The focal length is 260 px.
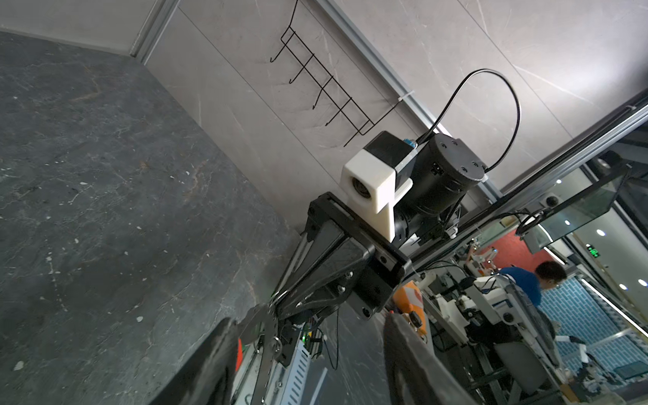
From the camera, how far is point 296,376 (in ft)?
1.610

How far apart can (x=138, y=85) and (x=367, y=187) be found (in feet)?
2.493

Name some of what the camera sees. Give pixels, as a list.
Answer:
- keyring (277, 346)

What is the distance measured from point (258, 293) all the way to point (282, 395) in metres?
0.167

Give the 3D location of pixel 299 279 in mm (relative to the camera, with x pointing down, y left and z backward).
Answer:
(54, 19, -200)

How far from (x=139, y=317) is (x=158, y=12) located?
77.0cm

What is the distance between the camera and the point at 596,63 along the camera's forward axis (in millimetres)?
596

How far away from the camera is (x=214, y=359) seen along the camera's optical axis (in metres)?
0.076

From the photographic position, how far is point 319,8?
2.113 feet

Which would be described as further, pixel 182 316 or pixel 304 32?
pixel 304 32

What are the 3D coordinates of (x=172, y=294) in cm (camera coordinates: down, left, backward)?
(13.5, 24.0, -40.6)

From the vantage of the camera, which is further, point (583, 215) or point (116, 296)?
point (583, 215)

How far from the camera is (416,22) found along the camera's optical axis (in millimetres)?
627

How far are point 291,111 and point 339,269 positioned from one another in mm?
629

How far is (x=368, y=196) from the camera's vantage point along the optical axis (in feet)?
0.598

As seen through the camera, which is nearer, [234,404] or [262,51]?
[234,404]

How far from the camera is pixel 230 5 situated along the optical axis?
0.679 meters

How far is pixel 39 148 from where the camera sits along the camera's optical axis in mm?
373
